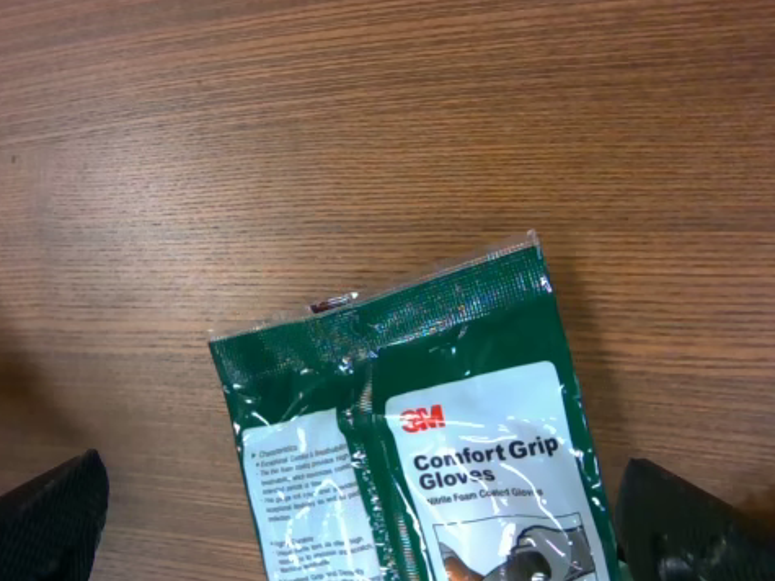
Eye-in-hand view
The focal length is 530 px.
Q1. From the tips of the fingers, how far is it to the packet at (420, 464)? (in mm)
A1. 96

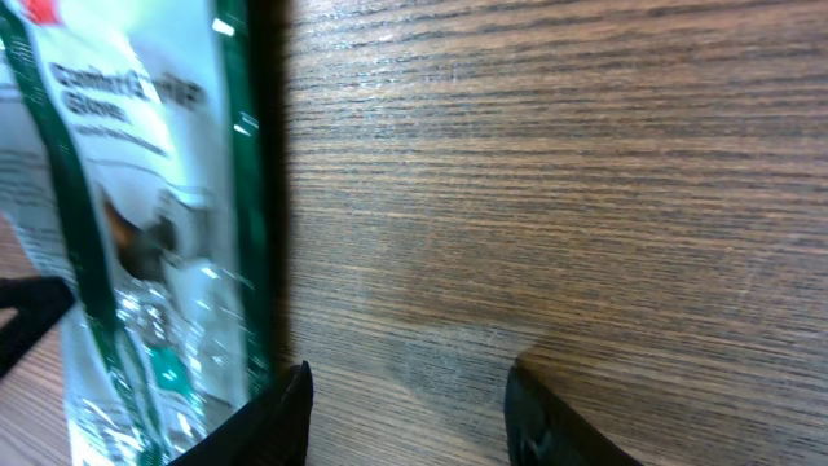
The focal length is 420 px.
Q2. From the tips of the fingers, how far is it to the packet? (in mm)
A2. 95

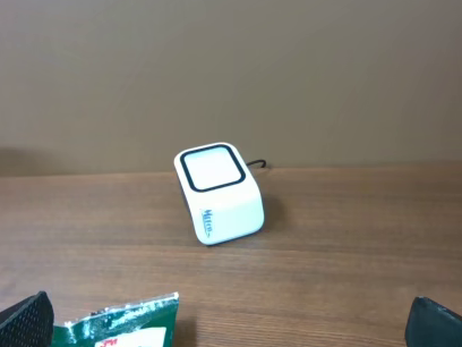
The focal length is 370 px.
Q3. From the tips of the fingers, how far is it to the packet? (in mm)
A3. 244

